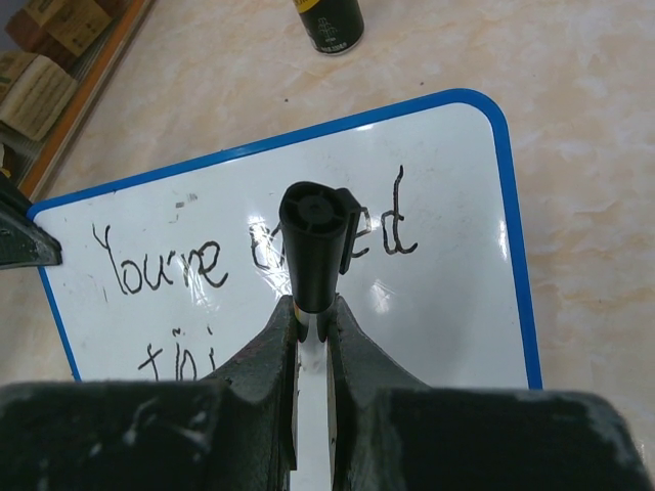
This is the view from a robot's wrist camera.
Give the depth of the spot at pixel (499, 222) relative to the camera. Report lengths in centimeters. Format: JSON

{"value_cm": 17.0}

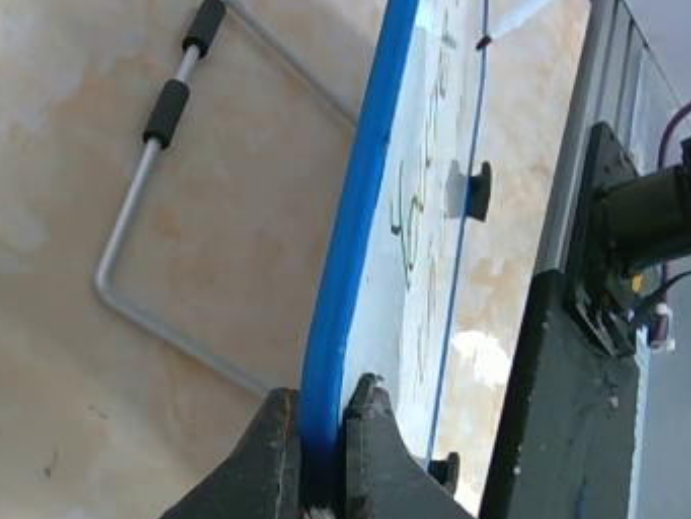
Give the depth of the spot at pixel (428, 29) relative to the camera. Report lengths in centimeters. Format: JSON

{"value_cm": 17.7}

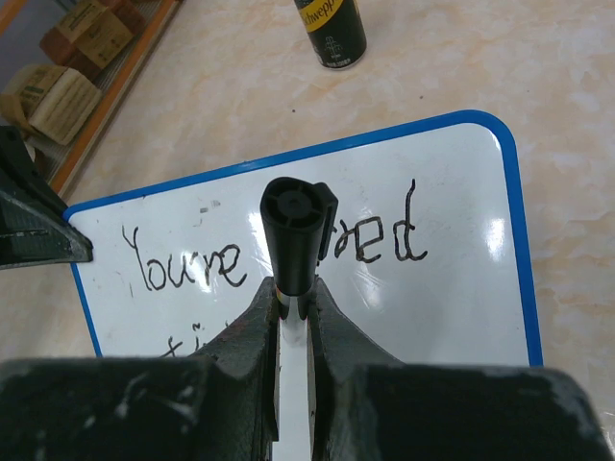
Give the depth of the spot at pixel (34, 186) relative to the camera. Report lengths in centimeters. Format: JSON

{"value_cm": 27.6}

